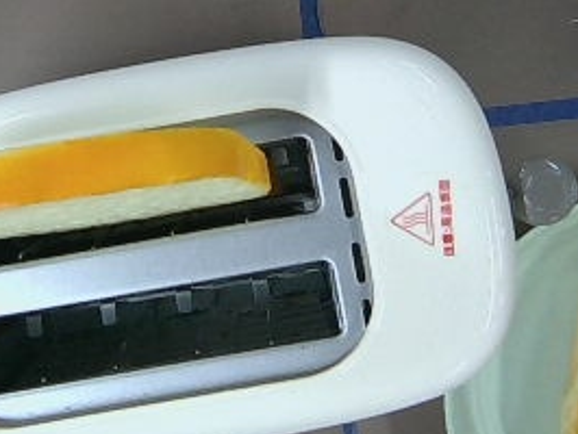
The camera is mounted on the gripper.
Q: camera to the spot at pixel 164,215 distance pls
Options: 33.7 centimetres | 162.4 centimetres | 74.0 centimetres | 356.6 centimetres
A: 33.7 centimetres
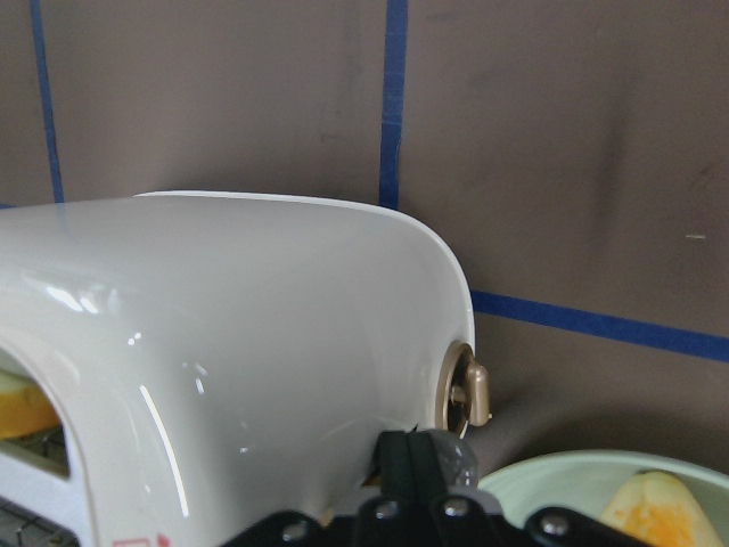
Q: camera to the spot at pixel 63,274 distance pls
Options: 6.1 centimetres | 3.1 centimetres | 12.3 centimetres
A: 12.3 centimetres
